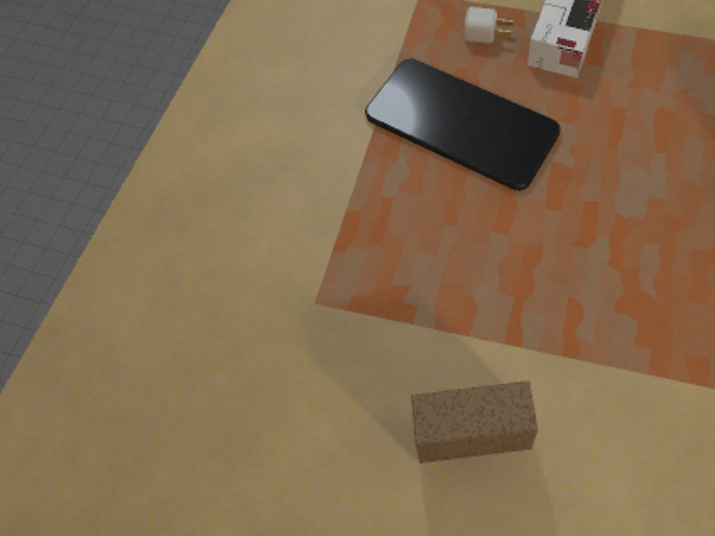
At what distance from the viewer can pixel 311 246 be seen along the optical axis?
607 millimetres

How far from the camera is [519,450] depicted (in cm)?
52.1

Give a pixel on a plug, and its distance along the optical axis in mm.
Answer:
(484, 26), 652 mm

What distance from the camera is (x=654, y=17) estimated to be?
665mm

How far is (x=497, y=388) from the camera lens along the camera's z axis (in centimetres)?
48.5

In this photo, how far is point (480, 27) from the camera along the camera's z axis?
2.143ft

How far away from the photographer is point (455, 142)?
62.2 centimetres

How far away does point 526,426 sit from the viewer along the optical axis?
47.3cm

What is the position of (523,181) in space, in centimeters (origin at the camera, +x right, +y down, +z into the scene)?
(13.4, -6.8, 59.9)

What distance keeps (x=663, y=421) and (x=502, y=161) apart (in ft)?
0.76

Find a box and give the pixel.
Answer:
[474, 421]

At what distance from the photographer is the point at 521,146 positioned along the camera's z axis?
613mm

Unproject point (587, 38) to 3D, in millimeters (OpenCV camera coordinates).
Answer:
(197, -196, 620)

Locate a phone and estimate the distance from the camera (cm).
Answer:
(463, 124), 62.9 cm

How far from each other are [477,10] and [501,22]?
0.084 feet
